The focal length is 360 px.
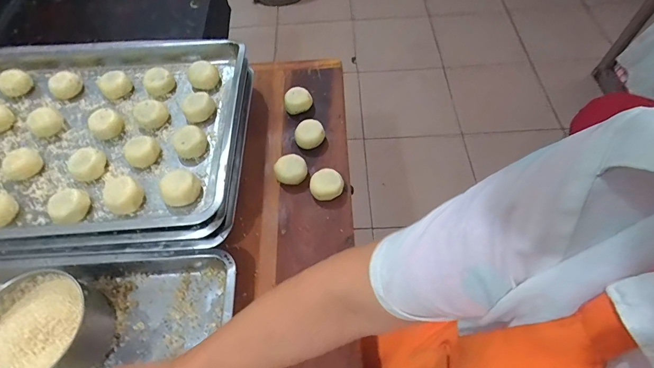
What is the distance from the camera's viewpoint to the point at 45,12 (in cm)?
97.7

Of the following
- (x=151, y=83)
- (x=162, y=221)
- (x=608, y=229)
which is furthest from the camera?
(x=151, y=83)

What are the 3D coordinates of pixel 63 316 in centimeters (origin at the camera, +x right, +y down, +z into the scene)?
(-34.3, 17.3, 46.5)

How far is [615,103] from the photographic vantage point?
2.589 ft

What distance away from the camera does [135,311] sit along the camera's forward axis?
0.512 metres

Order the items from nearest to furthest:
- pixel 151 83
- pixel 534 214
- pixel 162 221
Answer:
pixel 534 214 → pixel 162 221 → pixel 151 83

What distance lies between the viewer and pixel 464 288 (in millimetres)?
237

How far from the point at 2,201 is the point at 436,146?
1307 millimetres

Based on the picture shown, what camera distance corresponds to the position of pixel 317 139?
645 mm

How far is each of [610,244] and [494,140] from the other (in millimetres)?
1281

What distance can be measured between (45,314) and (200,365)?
10.29 inches

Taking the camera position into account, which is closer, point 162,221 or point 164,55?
point 162,221

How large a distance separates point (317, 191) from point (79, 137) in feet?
1.405

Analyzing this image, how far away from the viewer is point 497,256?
0.690 ft

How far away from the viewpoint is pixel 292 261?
0.544 meters

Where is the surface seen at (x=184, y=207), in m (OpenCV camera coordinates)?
(-0.208, 0.034, 0.522)

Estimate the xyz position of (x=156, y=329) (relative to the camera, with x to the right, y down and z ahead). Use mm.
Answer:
(-238, 202, 497)

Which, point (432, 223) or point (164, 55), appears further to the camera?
point (164, 55)

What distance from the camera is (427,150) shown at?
1448 mm

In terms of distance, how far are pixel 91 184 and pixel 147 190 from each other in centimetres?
10.1

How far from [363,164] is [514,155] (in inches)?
21.85

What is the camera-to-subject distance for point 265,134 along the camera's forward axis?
2.221 ft
